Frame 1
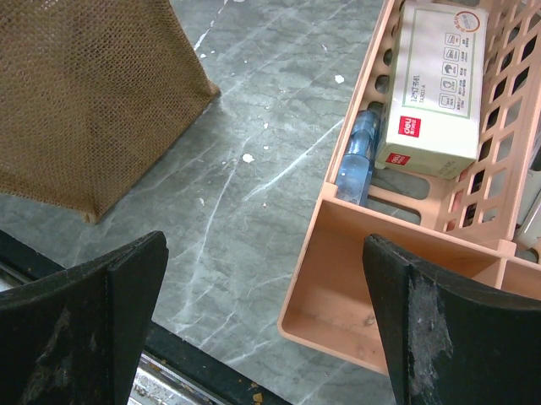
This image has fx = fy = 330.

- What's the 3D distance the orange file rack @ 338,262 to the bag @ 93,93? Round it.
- Going straight from the orange file rack @ 338,262 to the bag @ 93,93 covers 18 cm.
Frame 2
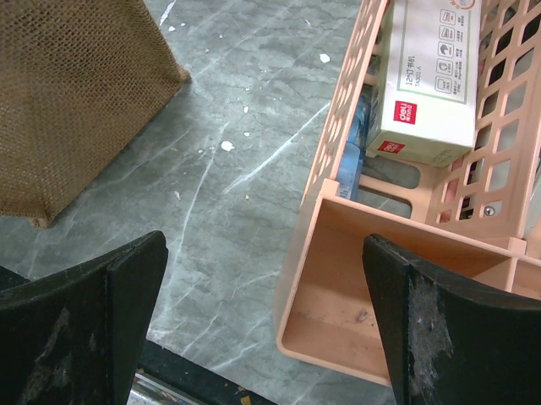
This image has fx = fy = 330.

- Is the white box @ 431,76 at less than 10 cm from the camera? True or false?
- False
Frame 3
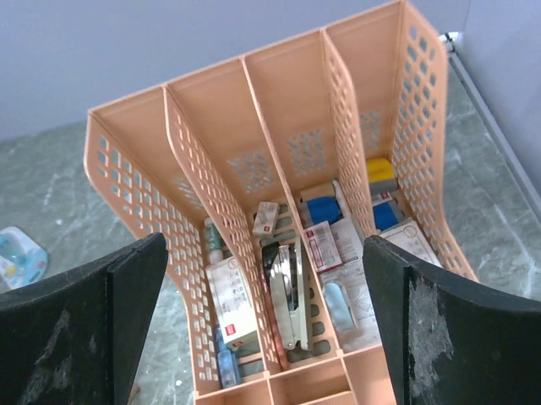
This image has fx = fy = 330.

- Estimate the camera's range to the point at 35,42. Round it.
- The point at 35,42 lies at roughly 61 cm from the camera.
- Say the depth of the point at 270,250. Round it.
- From the lens, the point at 270,250 is about 48 cm away.
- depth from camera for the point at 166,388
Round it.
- Looking through the camera, the point at 166,388 is about 44 cm away.
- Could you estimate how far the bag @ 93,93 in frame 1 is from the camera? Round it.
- The bag @ 93,93 in frame 1 is at a depth of 18 cm.
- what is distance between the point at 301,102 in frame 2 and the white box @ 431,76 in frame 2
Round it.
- In the real scene, the point at 301,102 in frame 2 and the white box @ 431,76 in frame 2 are separated by 8 cm, point to point.
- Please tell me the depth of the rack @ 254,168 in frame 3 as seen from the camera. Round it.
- The distance from the camera to the rack @ 254,168 in frame 3 is 46 cm.
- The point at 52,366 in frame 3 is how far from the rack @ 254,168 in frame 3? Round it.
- distance from the rack @ 254,168 in frame 3 to the point at 52,366 in frame 3 is roughly 40 cm
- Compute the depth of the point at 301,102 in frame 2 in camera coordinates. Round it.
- From the look of it, the point at 301,102 in frame 2 is 23 cm from the camera.
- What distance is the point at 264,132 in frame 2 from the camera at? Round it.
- The distance between the camera and the point at 264,132 in frame 2 comes out to 23 cm.
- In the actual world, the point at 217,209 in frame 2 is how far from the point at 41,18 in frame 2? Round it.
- The point at 217,209 in frame 2 and the point at 41,18 in frame 2 are 13 cm apart.
